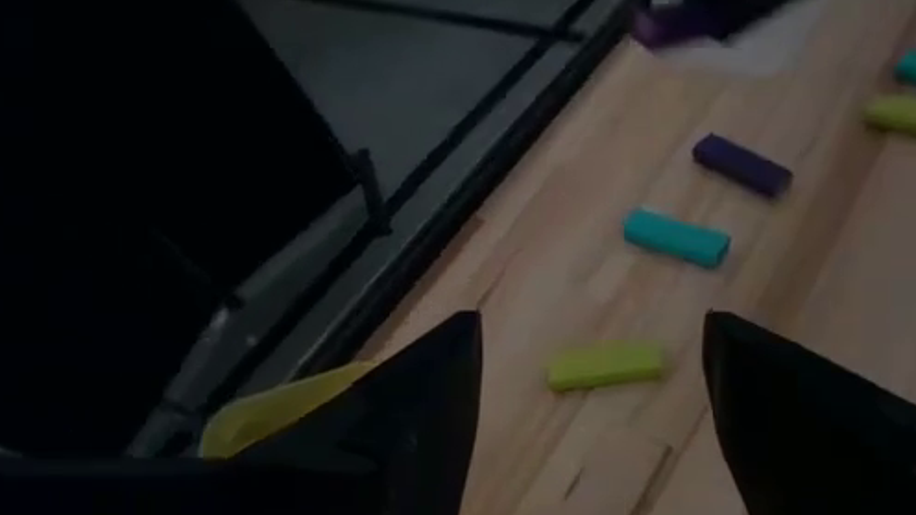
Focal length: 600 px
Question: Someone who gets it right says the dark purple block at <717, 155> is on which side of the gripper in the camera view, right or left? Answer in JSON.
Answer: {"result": "right"}

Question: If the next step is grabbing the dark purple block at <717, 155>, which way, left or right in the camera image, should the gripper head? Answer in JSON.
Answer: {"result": "right"}

